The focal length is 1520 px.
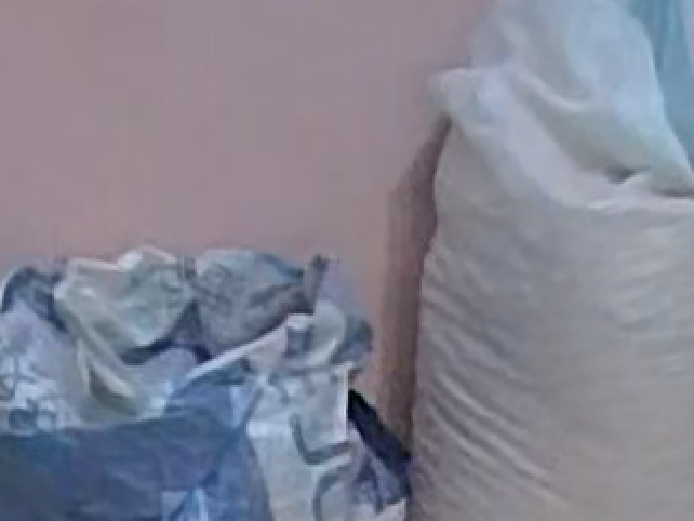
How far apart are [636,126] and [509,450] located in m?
0.264

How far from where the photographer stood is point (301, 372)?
94.9 cm

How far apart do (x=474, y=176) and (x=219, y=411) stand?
27.7 centimetres

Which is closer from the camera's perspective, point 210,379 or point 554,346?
point 210,379

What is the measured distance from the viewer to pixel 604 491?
1.079 metres

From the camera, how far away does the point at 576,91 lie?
3.338 ft

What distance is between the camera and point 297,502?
943mm

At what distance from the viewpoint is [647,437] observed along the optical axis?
1.048 metres

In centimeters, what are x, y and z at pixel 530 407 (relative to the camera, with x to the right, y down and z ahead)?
(12.8, 10.3, 108.6)

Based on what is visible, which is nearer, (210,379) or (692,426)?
(210,379)

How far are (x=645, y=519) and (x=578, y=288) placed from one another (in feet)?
0.571

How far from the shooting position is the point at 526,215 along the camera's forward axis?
1032 mm

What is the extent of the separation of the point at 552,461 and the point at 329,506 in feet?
0.649

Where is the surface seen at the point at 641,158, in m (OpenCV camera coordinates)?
(0.187, -0.066, 0.994)

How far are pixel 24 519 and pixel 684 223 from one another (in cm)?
47.1

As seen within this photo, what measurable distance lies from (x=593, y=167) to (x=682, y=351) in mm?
133

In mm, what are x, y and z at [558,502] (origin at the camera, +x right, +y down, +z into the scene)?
(148, 170, 1097)

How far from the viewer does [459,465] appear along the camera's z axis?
1.147 m

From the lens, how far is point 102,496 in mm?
939

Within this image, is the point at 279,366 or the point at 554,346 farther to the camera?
the point at 554,346

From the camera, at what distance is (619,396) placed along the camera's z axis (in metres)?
1.040
